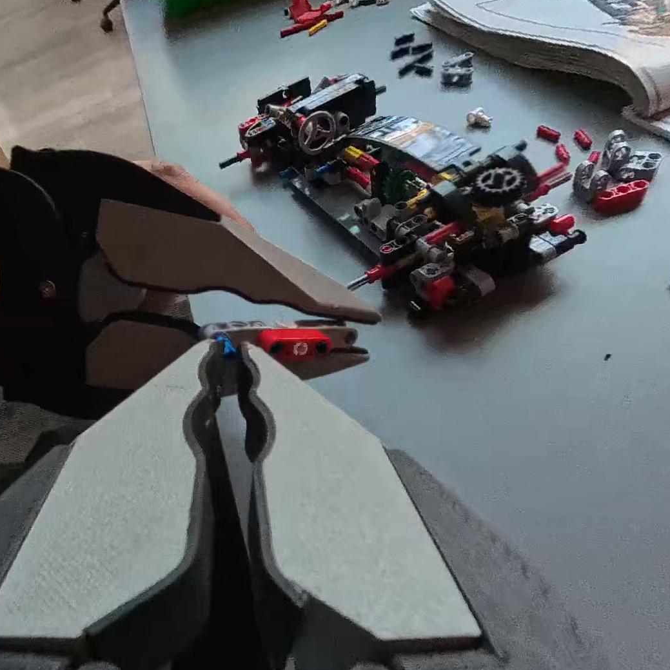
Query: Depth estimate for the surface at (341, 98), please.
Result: 0.345 m, roughly.
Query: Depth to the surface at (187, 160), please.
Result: Its depth is about 0.427 m.
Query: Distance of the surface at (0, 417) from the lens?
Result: I'd estimate 1.166 m.
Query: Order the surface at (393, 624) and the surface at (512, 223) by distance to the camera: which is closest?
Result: The surface at (393, 624), it seems.
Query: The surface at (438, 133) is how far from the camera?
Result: Its depth is about 0.281 m.
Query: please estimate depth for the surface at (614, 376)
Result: About 0.242 m from the camera.
